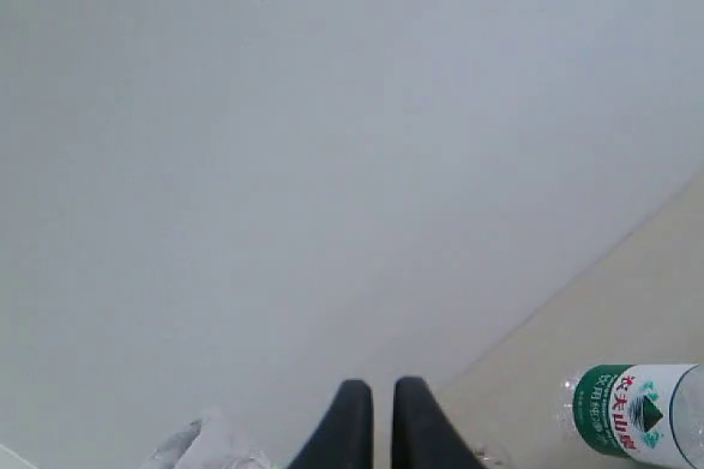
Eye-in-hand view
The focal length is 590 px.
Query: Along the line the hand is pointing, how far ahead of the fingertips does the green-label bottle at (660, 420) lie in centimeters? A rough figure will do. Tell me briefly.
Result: Around 19 centimeters forward.
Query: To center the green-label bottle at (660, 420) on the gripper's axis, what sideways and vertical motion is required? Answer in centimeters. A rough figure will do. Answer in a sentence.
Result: Go 16 centimeters to the right and 13 centimeters down.
